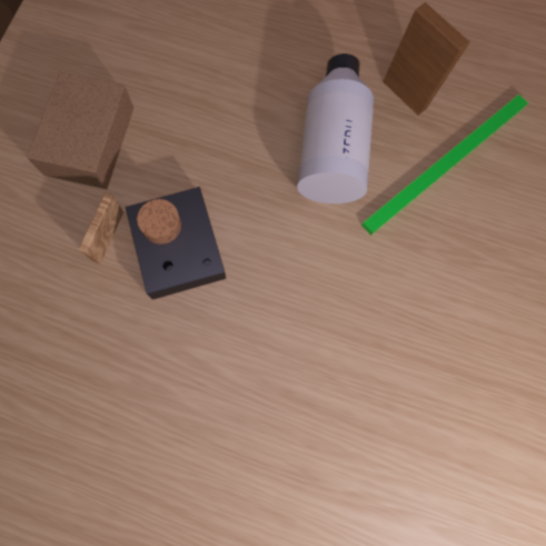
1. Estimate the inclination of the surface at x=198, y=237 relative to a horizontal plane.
approximately 0 degrees
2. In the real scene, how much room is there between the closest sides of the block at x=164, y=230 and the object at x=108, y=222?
approximately 0.9 centimetres
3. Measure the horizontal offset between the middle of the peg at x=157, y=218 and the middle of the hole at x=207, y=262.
approximately 5.2 centimetres
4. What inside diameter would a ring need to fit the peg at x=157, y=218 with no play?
approximately 3.4 centimetres
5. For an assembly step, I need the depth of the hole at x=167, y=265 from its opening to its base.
approximately 1.6 centimetres
